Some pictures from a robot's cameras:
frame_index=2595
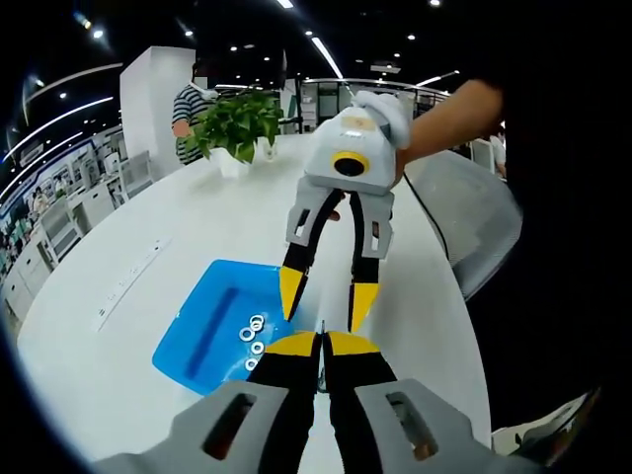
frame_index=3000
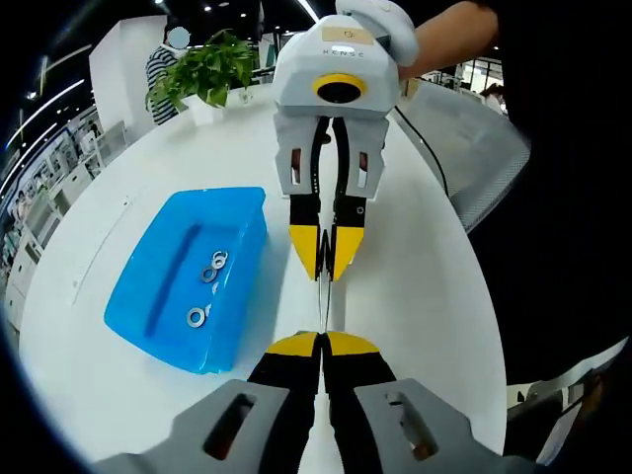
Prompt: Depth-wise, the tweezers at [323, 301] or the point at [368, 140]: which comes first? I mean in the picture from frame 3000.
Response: point at [368, 140]

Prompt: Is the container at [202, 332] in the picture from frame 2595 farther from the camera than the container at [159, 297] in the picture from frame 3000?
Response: Yes

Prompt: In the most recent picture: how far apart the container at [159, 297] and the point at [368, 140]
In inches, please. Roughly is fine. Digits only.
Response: 9

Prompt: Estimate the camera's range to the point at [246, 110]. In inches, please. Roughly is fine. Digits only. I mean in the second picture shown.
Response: 26

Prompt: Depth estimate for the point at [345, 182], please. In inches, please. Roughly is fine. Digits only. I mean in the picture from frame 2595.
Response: 7

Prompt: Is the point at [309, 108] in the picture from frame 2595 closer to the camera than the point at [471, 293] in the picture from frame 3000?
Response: No

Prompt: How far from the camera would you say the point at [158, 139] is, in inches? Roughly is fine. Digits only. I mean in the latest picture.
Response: 22

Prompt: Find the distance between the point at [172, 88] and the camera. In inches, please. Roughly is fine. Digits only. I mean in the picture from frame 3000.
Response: 16

